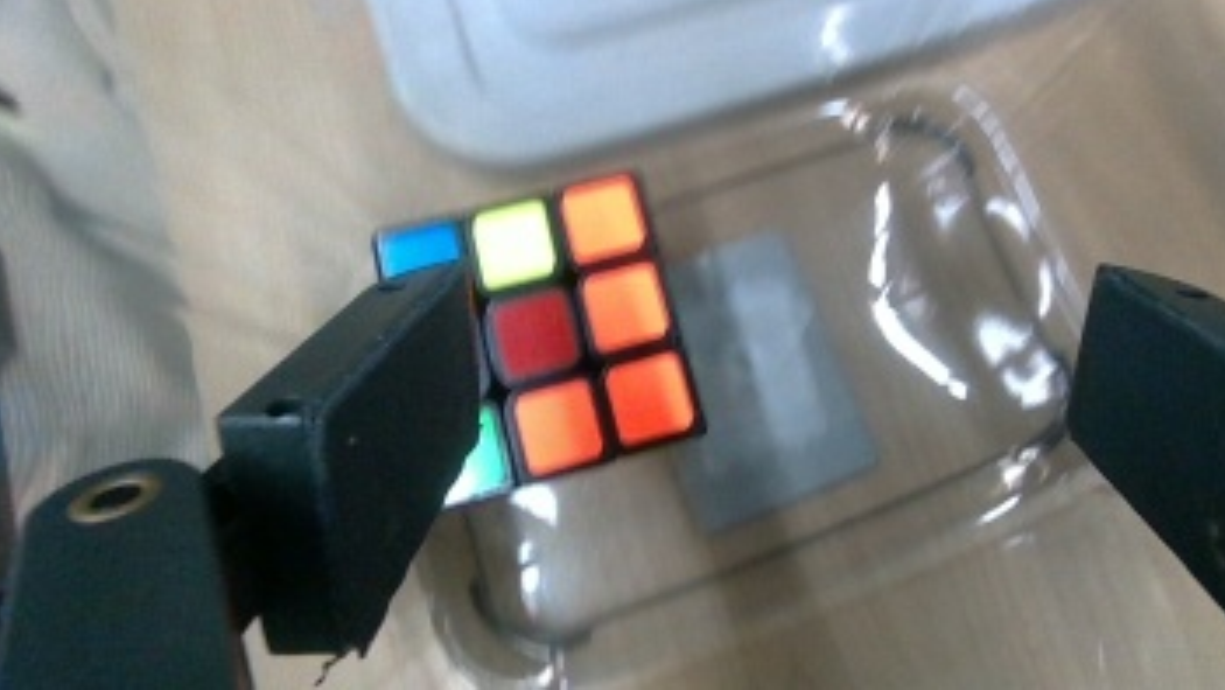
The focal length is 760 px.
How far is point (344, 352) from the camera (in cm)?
6.9
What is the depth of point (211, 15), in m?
0.225
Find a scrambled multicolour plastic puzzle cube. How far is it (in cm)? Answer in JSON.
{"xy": [589, 397], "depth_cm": 17.0}
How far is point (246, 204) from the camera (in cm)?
21.2
